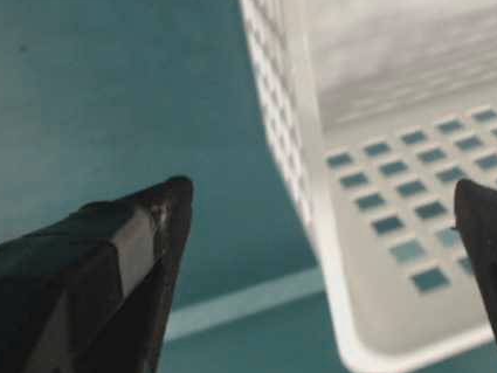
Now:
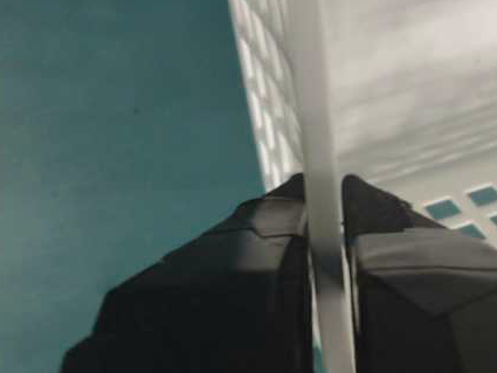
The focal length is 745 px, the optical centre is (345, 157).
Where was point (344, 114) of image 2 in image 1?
[325, 54]
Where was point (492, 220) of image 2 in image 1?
[455, 144]
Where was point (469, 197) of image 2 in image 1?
[436, 126]
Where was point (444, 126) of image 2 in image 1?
[416, 68]
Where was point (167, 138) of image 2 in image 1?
[170, 73]
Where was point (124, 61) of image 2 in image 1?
[132, 2]
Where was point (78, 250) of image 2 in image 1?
[91, 173]
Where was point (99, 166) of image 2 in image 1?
[110, 97]
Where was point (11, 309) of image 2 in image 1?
[32, 225]
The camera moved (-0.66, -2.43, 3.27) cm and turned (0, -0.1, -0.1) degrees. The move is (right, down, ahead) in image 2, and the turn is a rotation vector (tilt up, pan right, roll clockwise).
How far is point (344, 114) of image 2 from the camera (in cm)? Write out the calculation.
In image 1: (325, 54)
Lens distortion: small
With the camera's turn undone = (325, 54) rotated by (0, 0.1, 0.1) degrees = (326, 54)
Shift in y = 54 - 114 = -60 px
Pixels from centre = 54 - 157 = -103 px
Depth = (focal length · move down - pixels from centre · move ahead) / shift = (745 · (-2.43) - (-103) · 3.27) / (-60) = (-1810.35 - (-336.81)) / (-60) = -1473.54 / (-60) = 24.6 cm
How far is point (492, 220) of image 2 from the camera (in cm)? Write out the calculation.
In image 1: (455, 144)
Lens distortion: small
With the camera's turn undone = (455, 144) rotated by (0, 0.1, 0.1) degrees = (456, 144)
Shift in y = 144 - 220 = -76 px
Pixels from centre = 144 - 157 = -13 px
Depth = (focal length · move down - pixels from centre · move ahead) / shift = (745 · (-2.43) - (-13) · 3.27) / (-76) = (-1810.35 - (-42.51)) / (-76) = -1767.84 / (-76) = 23.3 cm
